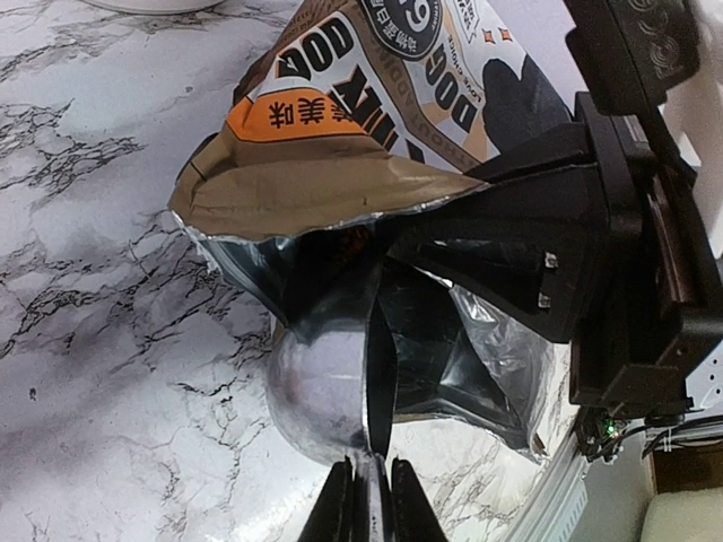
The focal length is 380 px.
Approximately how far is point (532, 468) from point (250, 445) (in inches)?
11.05

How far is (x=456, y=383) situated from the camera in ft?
0.51

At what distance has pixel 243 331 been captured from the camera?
19.6 cm

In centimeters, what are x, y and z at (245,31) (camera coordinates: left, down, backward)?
(9.8, -19.8, -25.1)

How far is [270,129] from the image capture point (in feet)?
0.41

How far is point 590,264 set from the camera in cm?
9.0

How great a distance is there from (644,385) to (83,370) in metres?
0.21

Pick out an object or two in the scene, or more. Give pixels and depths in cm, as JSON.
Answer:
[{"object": "bag", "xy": [340, 169], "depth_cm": 10.7}, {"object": "metal scoop", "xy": [319, 385], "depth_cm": 9.9}]

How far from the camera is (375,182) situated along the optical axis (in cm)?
10.6

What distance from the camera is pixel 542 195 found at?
0.10 meters

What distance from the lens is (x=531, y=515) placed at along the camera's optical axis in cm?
30.2

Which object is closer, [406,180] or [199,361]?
[406,180]

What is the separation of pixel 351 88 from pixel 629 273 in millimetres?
130

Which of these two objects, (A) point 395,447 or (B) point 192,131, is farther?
(A) point 395,447

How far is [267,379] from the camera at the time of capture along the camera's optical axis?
11.3 centimetres

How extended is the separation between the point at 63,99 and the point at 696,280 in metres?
0.29

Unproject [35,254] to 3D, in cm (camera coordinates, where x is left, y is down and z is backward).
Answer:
(16.2, -1.2, -13.6)

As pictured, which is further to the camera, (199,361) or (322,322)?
(199,361)
